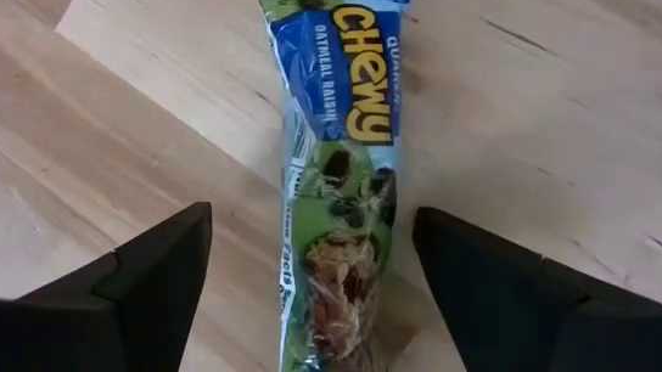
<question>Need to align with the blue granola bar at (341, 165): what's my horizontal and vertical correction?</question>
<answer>Right 0.2 cm, up 2.2 cm.</answer>
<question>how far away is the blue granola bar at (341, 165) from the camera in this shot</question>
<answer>9.3 cm.</answer>
